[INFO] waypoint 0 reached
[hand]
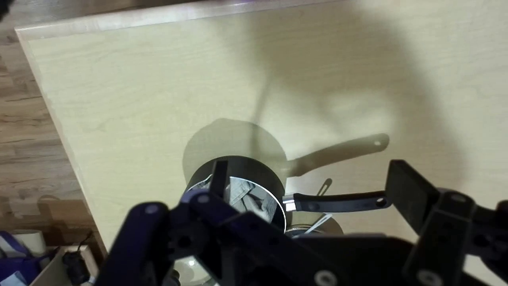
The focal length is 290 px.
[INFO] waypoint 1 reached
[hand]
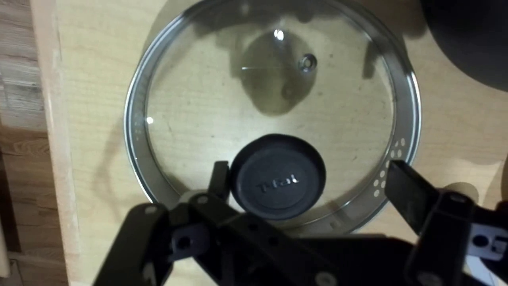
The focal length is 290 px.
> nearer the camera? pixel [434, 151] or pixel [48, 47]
pixel [48, 47]
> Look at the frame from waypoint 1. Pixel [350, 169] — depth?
24.7 cm
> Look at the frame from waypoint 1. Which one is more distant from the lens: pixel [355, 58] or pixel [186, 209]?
pixel [355, 58]
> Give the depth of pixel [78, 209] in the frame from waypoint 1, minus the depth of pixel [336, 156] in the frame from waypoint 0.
-30.2 cm
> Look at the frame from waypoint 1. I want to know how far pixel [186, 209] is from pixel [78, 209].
20.2 cm
